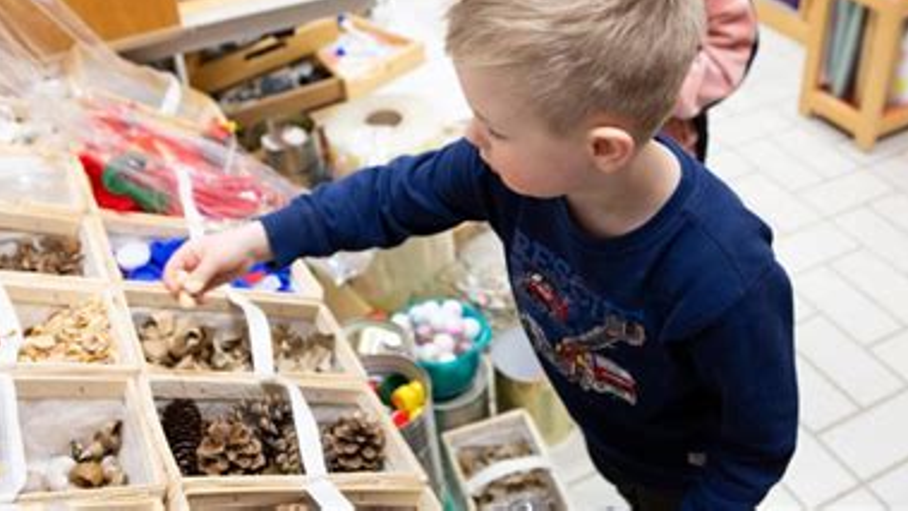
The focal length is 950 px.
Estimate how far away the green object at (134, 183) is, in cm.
136.2
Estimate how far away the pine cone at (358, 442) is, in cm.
109.8
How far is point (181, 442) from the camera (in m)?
1.018
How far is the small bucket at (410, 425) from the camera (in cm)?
154.2
